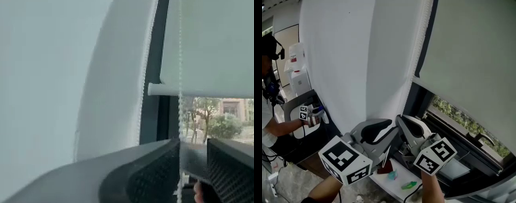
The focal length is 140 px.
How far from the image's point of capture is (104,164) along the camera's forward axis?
0.262ft

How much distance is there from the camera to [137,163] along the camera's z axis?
0.08 metres

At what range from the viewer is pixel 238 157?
70 mm

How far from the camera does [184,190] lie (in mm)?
294

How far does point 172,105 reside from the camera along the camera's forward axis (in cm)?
32.1

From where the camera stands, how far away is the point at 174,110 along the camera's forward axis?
0.32 meters

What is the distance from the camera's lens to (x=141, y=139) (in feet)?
0.94

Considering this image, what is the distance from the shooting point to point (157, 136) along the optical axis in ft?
1.05
